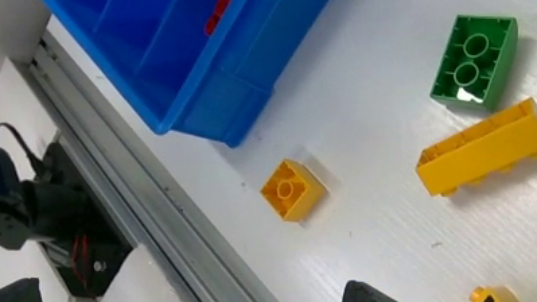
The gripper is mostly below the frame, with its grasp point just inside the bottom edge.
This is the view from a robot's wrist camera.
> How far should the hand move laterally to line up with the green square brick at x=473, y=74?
From here, 15.4 cm right.
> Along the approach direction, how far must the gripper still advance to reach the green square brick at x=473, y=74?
Approx. 17.8 cm.
